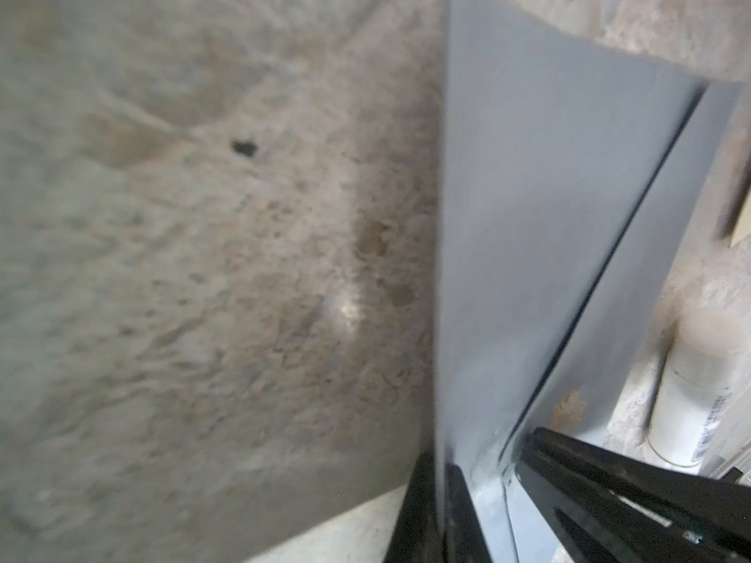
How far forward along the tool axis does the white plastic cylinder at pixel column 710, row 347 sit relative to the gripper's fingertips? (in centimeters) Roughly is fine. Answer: 5 cm
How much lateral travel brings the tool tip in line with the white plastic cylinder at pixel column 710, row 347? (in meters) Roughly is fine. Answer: 0.12 m to the right
